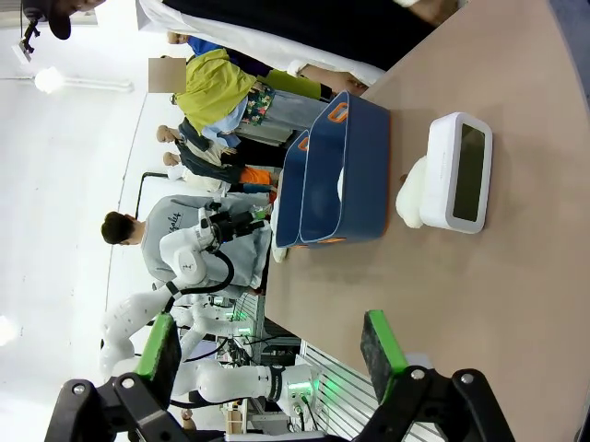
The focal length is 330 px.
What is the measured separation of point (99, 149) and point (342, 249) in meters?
5.11

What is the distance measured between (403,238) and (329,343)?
324 mm

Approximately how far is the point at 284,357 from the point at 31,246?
4365 mm

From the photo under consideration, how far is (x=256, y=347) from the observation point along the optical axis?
7.262 feet

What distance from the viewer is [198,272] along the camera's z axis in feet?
3.18

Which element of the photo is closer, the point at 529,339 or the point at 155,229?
the point at 529,339

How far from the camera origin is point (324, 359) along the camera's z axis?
1049mm

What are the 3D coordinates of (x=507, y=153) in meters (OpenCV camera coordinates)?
(0.251, -0.088, 0.334)

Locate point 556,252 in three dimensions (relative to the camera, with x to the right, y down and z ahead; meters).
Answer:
(0.258, 0.025, 0.258)

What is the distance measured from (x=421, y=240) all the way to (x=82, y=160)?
537.3 cm

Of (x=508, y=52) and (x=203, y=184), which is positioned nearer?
(x=508, y=52)

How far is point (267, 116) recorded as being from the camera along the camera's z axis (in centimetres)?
226.4

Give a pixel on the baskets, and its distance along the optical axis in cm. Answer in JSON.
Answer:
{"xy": [355, 184], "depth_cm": 54.2}

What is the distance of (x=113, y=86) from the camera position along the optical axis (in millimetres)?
4554

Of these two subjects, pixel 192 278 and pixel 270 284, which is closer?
pixel 192 278

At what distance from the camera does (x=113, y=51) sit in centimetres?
394.9

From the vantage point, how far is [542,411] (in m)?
0.23

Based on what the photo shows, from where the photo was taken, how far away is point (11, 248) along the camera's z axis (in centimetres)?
383.7
